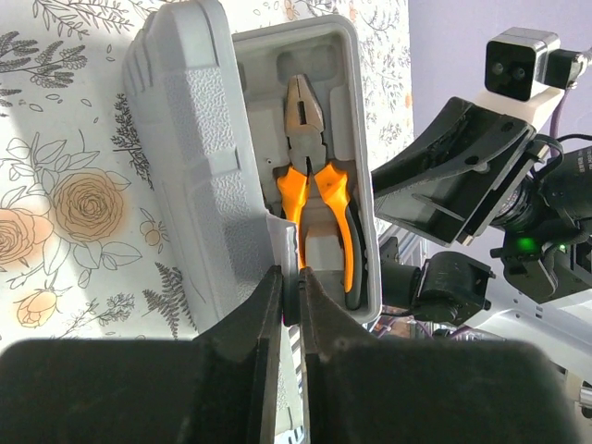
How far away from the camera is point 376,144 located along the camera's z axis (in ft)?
1.72

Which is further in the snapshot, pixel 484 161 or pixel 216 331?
pixel 484 161

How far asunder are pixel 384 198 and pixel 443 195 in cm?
5.6

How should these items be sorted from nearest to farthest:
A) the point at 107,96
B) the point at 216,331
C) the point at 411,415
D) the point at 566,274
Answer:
the point at 411,415 → the point at 216,331 → the point at 107,96 → the point at 566,274

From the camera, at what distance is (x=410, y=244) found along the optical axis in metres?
0.69

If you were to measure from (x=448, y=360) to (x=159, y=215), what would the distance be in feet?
0.73

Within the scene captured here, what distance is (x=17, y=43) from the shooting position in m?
0.16

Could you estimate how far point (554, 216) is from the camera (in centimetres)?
31.2

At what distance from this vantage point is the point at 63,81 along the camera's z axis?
0.18 m

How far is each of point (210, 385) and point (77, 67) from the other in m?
0.21

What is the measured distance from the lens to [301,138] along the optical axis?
22.1cm

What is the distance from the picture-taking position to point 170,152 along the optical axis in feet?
0.48

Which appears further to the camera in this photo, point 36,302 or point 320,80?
point 320,80

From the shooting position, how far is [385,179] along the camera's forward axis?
260 mm

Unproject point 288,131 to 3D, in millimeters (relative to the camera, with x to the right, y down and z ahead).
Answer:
(-6, -58, 221)

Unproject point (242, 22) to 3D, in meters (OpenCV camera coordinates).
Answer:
(-0.044, -0.162, 0.283)

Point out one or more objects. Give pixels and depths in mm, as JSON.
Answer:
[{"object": "orange-handled pliers", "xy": [292, 193], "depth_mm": 231}]

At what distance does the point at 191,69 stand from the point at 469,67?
2.123 feet
